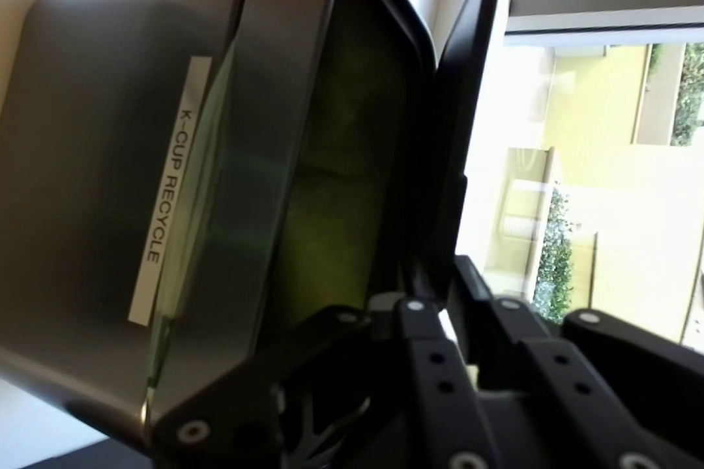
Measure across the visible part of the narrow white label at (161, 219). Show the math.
True span ≈ 12.3 cm
Edges: (137, 323), (201, 57)
Span in pixels = √((201 − 137)² + (323 − 57)²) = 274 px
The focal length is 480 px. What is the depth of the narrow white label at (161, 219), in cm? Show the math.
Depth = focal length × true span / span in pixels = 480 × 12.3 / 274 = 21.5 cm
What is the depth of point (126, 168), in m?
0.231
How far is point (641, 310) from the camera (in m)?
2.575
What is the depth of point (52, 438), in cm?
35.5
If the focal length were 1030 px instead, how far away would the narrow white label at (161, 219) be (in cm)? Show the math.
Depth = focal length × true span / span in pixels = 1030 × 12.3 / 274 = 46.2 cm
